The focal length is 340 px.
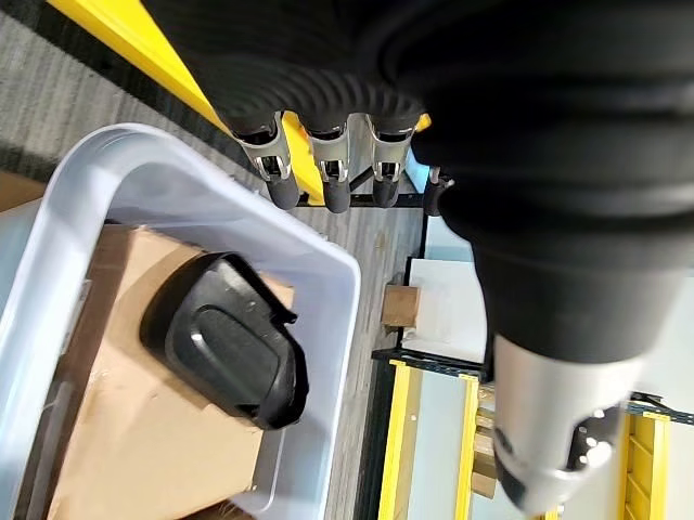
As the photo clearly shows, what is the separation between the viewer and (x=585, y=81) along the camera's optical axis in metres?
0.042

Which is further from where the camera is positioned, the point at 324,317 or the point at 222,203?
the point at 324,317

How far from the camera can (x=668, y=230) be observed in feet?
0.156

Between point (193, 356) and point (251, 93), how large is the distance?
0.289m

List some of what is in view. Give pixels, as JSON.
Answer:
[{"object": "brown cardboard carton", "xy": [130, 433]}]

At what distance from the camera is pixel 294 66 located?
0.234 feet

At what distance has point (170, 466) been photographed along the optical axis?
330 mm

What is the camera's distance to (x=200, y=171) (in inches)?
10.06

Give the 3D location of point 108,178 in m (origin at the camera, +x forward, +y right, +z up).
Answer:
(0.198, -0.144, 0.060)

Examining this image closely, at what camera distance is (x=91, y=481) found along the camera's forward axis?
0.889ft

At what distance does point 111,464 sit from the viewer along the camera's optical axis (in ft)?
0.927

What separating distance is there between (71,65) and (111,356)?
0.505m

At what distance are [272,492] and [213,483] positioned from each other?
0.406 feet

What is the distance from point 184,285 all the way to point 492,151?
325mm

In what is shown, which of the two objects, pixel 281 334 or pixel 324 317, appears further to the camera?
pixel 324 317

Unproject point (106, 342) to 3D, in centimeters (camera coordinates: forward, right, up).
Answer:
(27.7, -20.3, -5.1)

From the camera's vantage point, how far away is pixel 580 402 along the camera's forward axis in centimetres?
6.5

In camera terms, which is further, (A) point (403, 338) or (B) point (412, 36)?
(A) point (403, 338)
